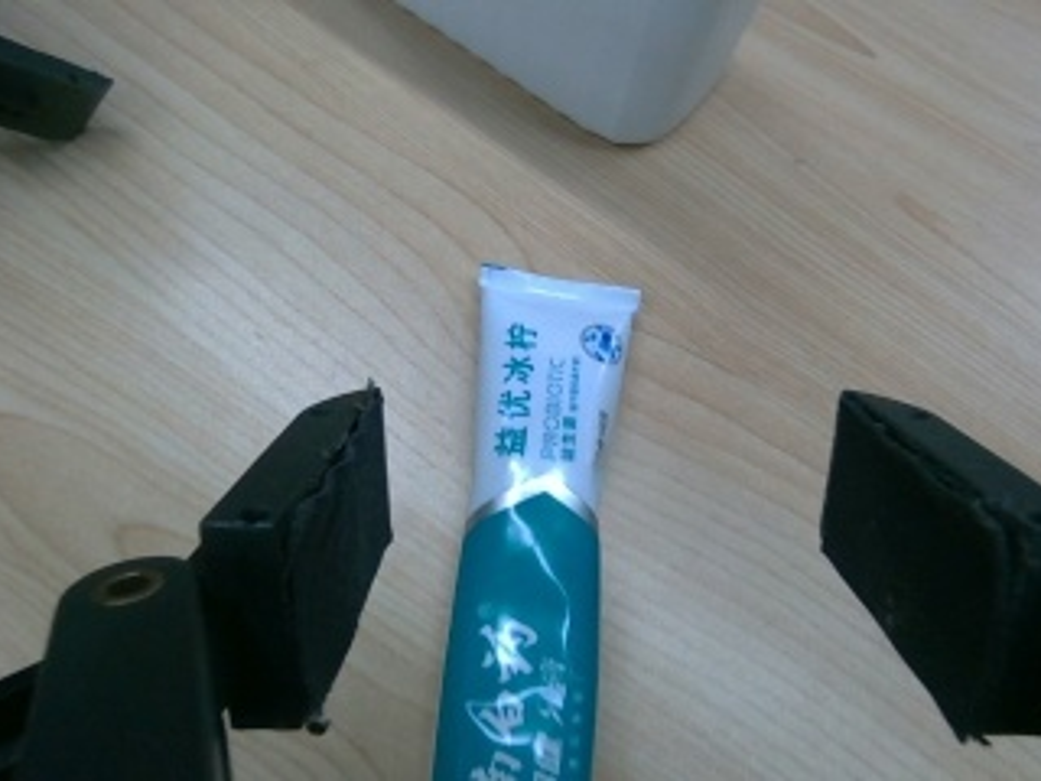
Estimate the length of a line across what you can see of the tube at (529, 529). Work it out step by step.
Actual size ~ 3.2 cm
Opposite edges: (465, 523), (598, 536)
Size in the image = sqrt((598 - 465)**2 + (536 - 523)**2) = 134 px
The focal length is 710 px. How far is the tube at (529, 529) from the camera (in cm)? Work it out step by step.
Distance = focal length * actual size / size in the image = 710 * 3.2 / 134 = 17.0 cm
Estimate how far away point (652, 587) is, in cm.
18.3
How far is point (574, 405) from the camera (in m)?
0.181
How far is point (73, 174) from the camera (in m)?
0.204
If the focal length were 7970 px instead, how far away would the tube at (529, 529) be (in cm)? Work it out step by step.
Distance = focal length * actual size / size in the image = 7970 * 3.2 / 134 = 190.3 cm
